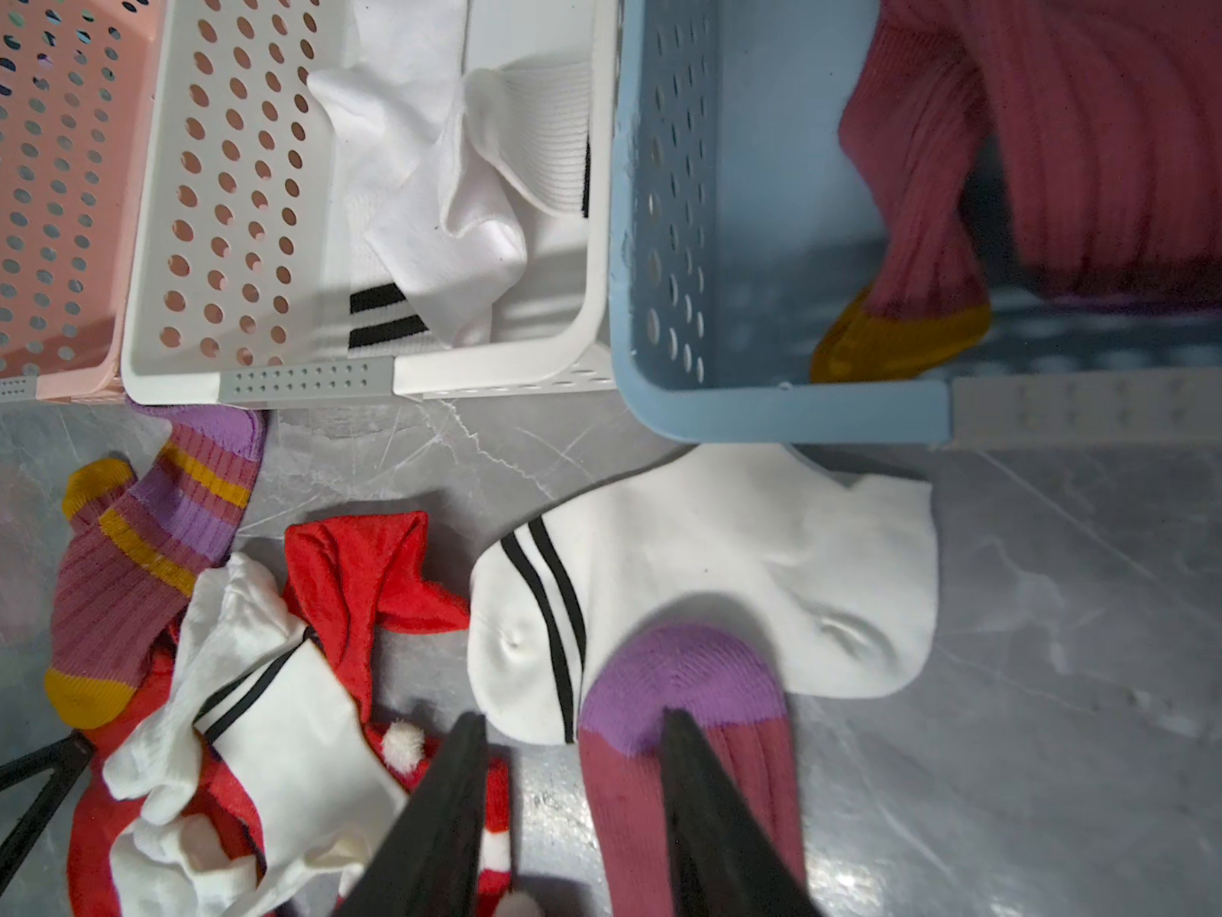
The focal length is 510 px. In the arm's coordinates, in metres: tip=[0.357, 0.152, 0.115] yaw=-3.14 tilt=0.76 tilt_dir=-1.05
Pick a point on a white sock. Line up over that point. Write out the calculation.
White sock: at (731, 539)
Going straight down, the gripper lands at: (669, 655)
Error right in the picture: about 0.019 m
Error up in the picture: about 0.036 m
Picture right, in the arm's axes = (cos(yaw), sin(yaw)) = (cos(-3.14), sin(-3.14)) = (-1.000, -0.002)
Picture up, in the arm's axes = (-sin(yaw), cos(yaw)) = (0.002, -1.000)
Move = error right * picture right + error up * picture up = 0.019 * (-1.000, -0.002) + 0.036 * (0.002, -1.000) = (-0.019, -0.036) m
Target = tip + move = (0.357, 0.152) + (-0.019, -0.036) = (0.338, 0.116) m
Distance to move = sqrt((-0.019)^2 + (-0.036)^2) = 0.041 m
Lined up before moving (within 0.02 m)? 0.041 >= 0.02, so no
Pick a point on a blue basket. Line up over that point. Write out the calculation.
Blue basket: at (746, 221)
Going straight down, the gripper lands at: (669, 655)
Error right in the picture: about 0.030 m
Error up in the picture: about 0.145 m
Picture right, in the arm's axes = (cos(yaw), sin(yaw)) = (cos(-3.14), sin(-3.14)) = (-1.000, -0.002)
Picture up, in the arm's axes = (-sin(yaw), cos(yaw)) = (0.002, -1.000)
Move = error right * picture right + error up * picture up = 0.030 * (-1.000, -0.002) + 0.145 * (0.002, -1.000) = (-0.030, -0.145) m
Target = tip + move = (0.357, 0.152) + (-0.030, -0.145) = (0.327, 0.007) m
Distance to move = sqrt((-0.030)^2 + (-0.145)^2) = 0.148 m
Lined up before moving (within 0.02 m)? 0.148 >= 0.02, so no
